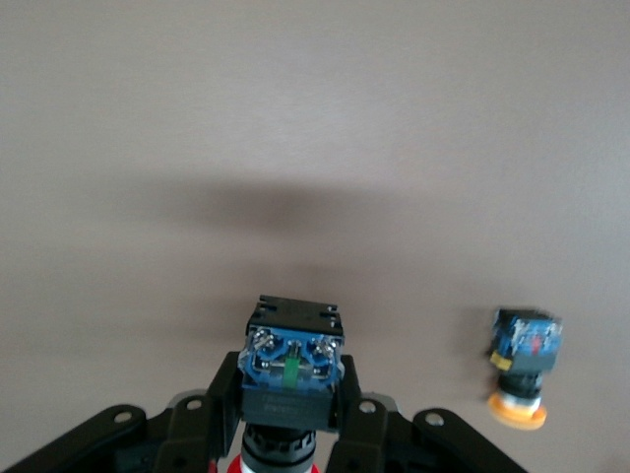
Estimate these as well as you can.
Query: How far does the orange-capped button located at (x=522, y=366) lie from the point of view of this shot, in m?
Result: Somewhere near 0.268 metres.
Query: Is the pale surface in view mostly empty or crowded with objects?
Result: Mostly empty
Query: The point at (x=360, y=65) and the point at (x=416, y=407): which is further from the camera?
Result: That would be the point at (x=416, y=407).
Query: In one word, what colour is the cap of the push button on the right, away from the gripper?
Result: Orange
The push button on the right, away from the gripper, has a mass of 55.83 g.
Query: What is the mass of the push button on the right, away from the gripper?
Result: 55.83 g
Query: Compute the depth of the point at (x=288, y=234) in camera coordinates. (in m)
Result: It's 0.268 metres away.
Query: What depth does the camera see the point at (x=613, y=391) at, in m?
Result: Estimated at 0.310 metres.
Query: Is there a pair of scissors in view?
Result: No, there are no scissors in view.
